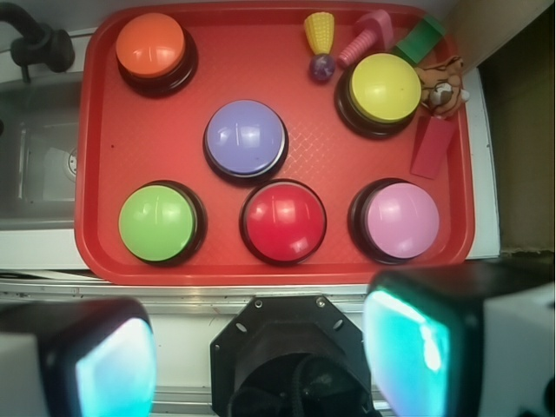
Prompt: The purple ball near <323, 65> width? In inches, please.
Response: It's about 1.0 in across.

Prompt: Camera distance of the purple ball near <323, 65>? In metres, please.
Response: Maybe 0.284 m.

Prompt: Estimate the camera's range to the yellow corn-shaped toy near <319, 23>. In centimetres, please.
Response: I'd say 28.6 cm.

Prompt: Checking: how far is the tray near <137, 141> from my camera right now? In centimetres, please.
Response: Maybe 30.5 cm.

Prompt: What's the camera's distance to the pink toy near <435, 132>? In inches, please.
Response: Looks like 11.6 in.

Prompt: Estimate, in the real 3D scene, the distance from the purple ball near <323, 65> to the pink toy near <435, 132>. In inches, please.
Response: Somewhere around 5.4 in.

